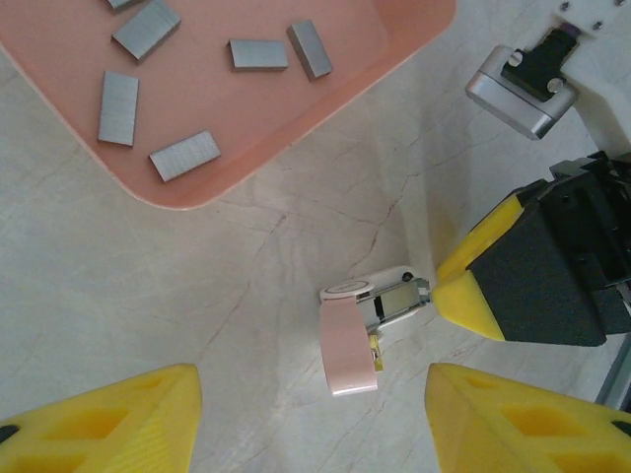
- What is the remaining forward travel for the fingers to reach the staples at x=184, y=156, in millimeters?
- 89 mm
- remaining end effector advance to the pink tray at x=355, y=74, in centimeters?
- 15.6 cm
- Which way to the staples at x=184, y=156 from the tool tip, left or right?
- left
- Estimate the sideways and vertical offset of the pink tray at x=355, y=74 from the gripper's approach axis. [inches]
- right 0.9 in, up 2.4 in
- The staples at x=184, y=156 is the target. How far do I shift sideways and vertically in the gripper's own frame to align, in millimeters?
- left 52 mm, up 33 mm
